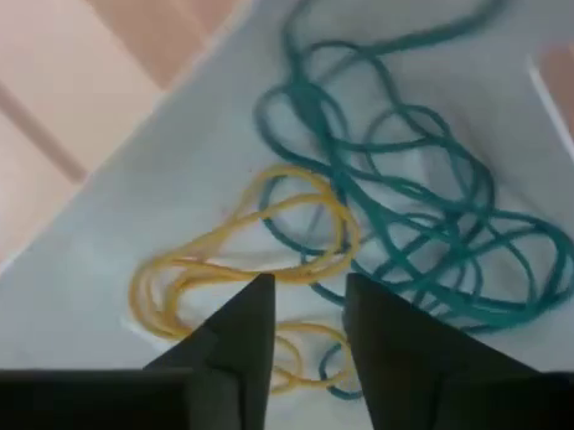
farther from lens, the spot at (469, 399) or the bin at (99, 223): The bin at (99, 223).
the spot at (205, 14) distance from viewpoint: 11.6 cm.
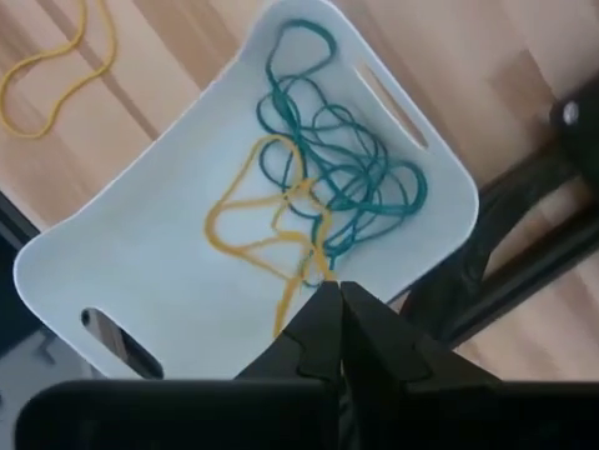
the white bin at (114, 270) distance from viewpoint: 27.3 cm.
